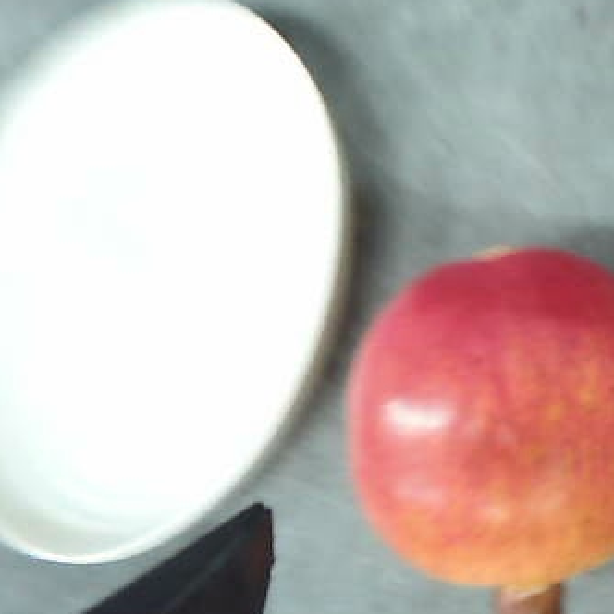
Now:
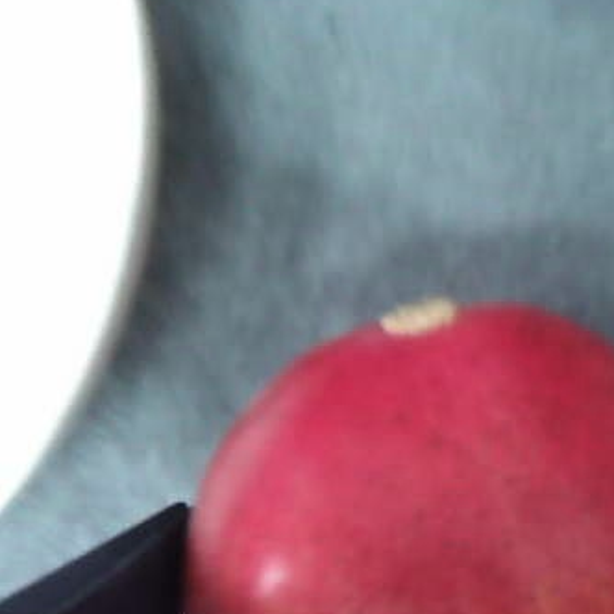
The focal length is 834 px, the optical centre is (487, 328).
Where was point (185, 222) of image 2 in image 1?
[373, 279]
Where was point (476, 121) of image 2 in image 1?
[536, 185]
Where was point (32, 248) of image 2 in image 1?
[289, 306]
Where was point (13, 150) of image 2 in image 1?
[280, 253]
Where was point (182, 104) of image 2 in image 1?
[370, 210]
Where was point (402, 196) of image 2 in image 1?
[496, 239]
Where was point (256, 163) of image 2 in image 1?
[411, 236]
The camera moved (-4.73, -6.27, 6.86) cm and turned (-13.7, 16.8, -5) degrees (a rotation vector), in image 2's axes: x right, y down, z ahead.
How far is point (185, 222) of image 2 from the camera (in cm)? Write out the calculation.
Same point in image 1: (373, 279)
Lens distortion: small
With the camera's turn undone = (373, 279) rotated by (13.7, -16.8, 5) degrees = (107, 33)
Parallax in y = 33 − 222 = -189 px
Pixels from centre = 33 − 328 = -295 px
Depth = (focal length × move down − pixels from centre × move ahead) ÷ parallax = (834 × (-6.27) − (-295) × 6.86) ÷ (-189) = (-5229.18 − (-2023.7)) ÷ (-189) = -3205.48 ÷ (-189) = 17.0 cm
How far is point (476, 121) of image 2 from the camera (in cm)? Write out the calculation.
Same point in image 1: (536, 185)
Lens distortion: small
With the camera's turn undone = (536, 185) rotated by (13.7, -16.8, 5) degrees = (304, -47)
Parallax in x = 304 − 476 = -172 px
Pixels from centre = 304 − 487 = -183 px
Depth = (focal length × move right − pixels from centre × move ahead) ÷ parallax = (834 × (-4.73) − (-183) × 6.86) ÷ (-172) = (-3944.82 − (-1255.38)) ÷ (-172) = -2689.44 ÷ (-172) = 15.6 cm
